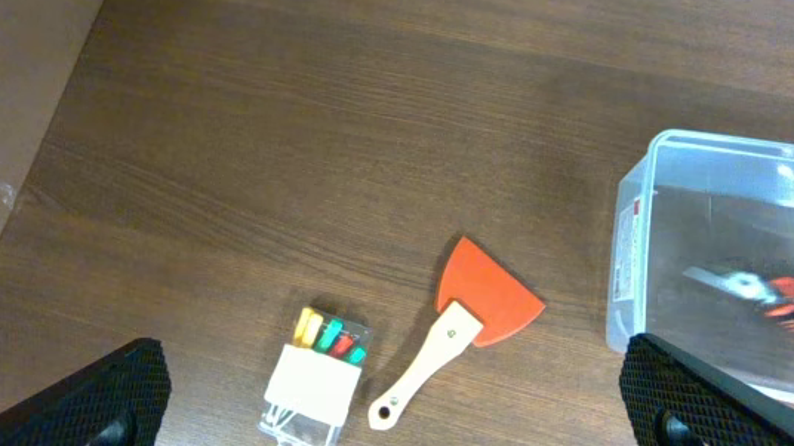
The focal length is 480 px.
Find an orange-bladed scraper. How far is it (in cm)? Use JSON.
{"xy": [488, 307], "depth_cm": 43.5}
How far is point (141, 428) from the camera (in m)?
0.087
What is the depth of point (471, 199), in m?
0.473
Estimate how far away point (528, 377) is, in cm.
42.5
